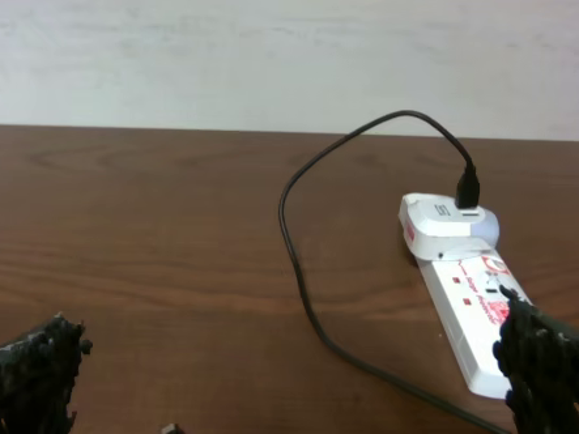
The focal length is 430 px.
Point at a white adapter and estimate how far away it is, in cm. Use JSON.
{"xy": [451, 235], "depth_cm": 32.9}
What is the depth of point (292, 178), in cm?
49.1
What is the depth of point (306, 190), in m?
0.470
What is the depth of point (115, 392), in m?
0.262
